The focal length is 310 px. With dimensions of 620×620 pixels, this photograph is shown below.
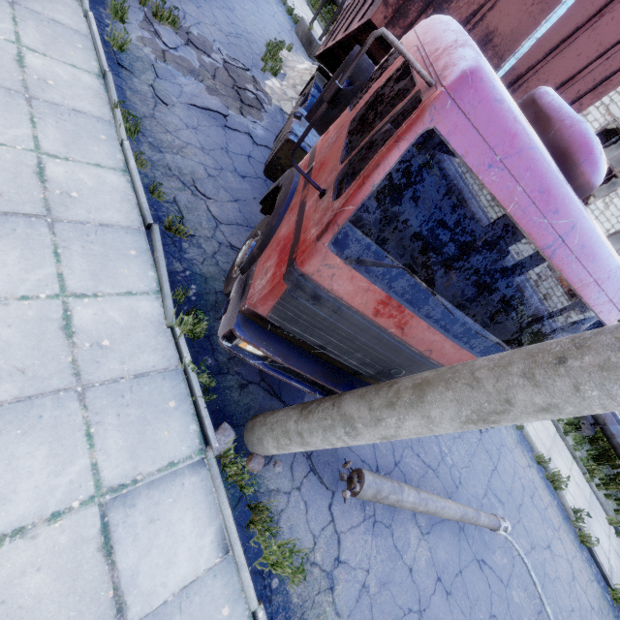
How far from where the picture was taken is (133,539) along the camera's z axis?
2.69m

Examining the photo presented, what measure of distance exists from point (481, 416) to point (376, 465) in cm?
350

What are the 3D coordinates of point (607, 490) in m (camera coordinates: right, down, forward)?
(10.65, 6.46, 11.08)

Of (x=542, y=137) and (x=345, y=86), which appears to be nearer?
(x=345, y=86)

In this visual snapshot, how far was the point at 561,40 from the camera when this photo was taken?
12.9 feet

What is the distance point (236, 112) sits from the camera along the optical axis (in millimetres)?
7184

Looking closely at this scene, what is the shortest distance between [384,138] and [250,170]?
4.20m

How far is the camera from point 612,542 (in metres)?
9.48

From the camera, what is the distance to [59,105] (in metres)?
4.30

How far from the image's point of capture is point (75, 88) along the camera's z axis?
4.59 meters

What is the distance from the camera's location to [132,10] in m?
6.44

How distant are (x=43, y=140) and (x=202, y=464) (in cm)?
443

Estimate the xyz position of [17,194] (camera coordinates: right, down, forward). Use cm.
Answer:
(-322, -127, 341)

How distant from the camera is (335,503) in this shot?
4152 millimetres

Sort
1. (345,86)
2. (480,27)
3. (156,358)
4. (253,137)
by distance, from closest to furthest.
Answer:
(345,86)
(156,358)
(480,27)
(253,137)

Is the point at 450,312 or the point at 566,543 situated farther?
the point at 566,543

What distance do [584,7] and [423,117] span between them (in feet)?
13.4

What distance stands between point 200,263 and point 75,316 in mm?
1727

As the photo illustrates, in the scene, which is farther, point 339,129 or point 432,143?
point 432,143

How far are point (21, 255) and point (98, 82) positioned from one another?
3536 millimetres

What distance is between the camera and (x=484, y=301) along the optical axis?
13.8ft

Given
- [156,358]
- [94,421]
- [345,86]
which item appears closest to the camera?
[345,86]

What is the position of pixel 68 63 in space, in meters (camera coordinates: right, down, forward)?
(-3.69, -3.76, 4.73)
